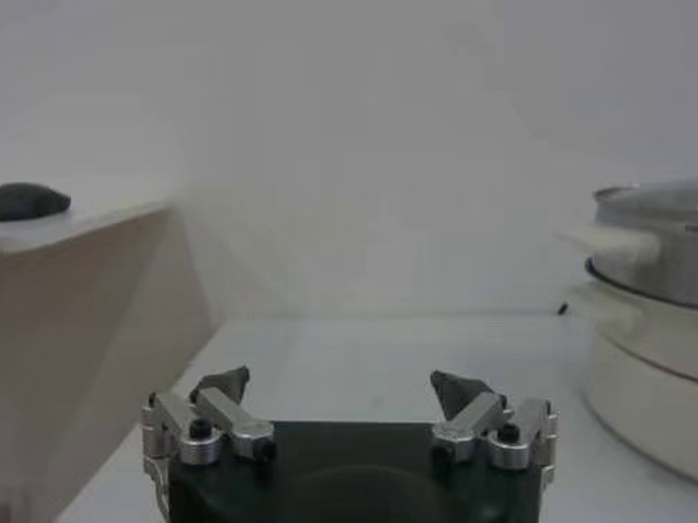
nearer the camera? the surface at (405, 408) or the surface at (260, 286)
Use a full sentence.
Of the surface at (405, 408) and the surface at (260, 286), the camera is closer to the surface at (405, 408).

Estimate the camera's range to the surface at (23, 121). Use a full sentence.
In this image, the depth of the surface at (23, 121) is roughly 708 millimeters.

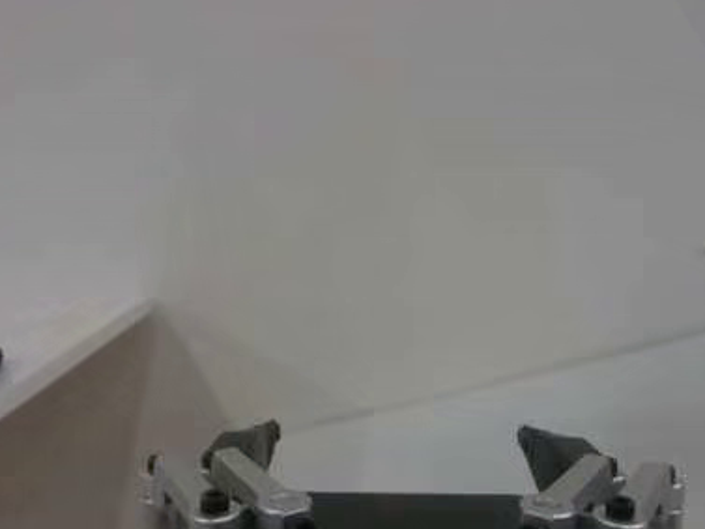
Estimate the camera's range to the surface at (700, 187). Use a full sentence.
In this image, the depth of the surface at (700, 187) is roughly 613 millimeters.

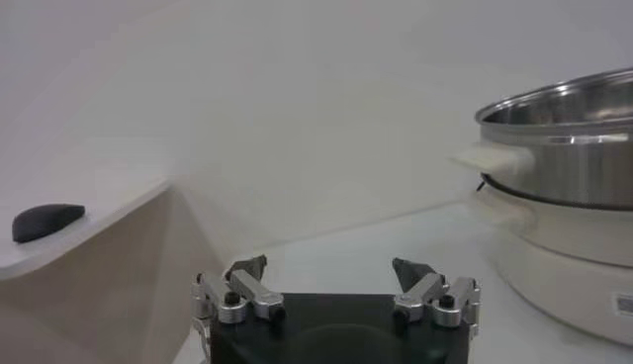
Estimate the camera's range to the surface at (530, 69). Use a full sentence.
In this image, the depth of the surface at (530, 69) is roughly 609 millimeters.

